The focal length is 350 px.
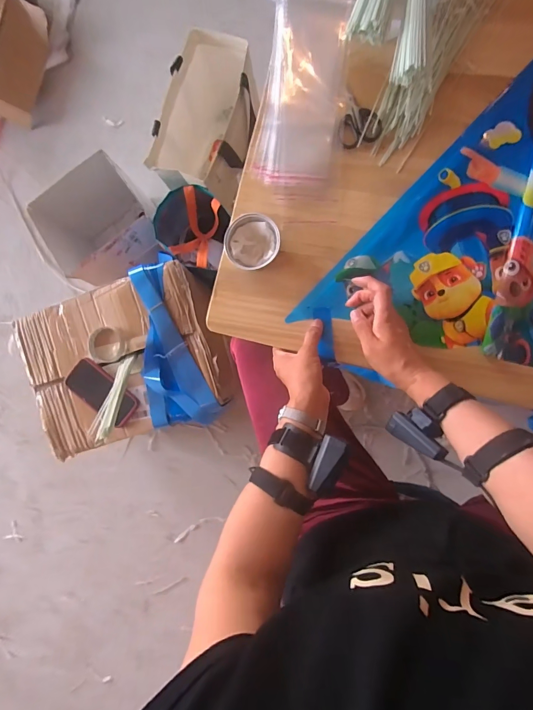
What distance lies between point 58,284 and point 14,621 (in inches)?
47.96

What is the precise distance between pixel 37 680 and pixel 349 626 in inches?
65.17

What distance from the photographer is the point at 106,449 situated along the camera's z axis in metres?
1.147

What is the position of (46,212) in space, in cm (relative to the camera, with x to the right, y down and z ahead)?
(-59.8, -38.8, 95.5)

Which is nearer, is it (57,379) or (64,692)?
(57,379)

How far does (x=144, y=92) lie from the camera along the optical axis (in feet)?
3.791

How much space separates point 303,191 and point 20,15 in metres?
1.202

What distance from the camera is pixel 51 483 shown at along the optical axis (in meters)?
1.143

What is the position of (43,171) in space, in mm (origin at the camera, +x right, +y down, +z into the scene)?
(-766, -632, 1211)

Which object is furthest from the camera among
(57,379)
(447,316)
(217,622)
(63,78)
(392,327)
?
(63,78)

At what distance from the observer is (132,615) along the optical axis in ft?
3.857

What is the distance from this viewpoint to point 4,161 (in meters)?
1.219

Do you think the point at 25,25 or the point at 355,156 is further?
the point at 25,25

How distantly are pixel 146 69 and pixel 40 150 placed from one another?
0.449 meters

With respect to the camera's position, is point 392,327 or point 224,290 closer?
point 392,327

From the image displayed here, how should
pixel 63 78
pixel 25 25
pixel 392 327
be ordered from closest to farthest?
pixel 392 327 < pixel 25 25 < pixel 63 78

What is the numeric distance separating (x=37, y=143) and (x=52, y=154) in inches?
2.39

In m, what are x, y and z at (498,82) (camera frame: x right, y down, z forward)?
(0.345, -0.405, 0.524)

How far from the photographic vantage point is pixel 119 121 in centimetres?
117.8

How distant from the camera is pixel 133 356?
0.806 m

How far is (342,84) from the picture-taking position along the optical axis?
1.774 ft

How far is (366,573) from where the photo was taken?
0.973ft

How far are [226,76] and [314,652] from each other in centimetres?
130.1
